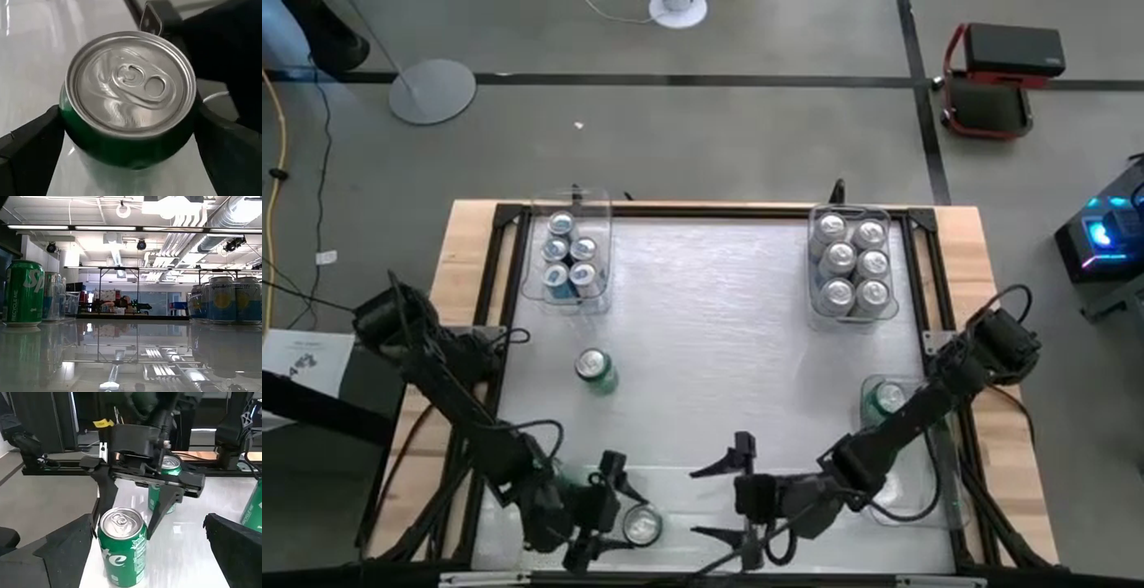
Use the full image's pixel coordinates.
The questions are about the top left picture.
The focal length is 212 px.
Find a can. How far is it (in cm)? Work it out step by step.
Pixel: (128, 92)
Endpoints: (116, 165), (143, 32)
Size in the image = sqrt((143 - 116)^2 + (165 - 32)^2) = 136 px
Actual size ≈ 6.2 cm
Distance from the camera = focal length * actual size / size in the image = 212 * 6.2 / 136 = 9.7 cm
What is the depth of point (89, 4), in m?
0.310
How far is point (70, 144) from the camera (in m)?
0.197
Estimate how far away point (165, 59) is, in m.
0.098
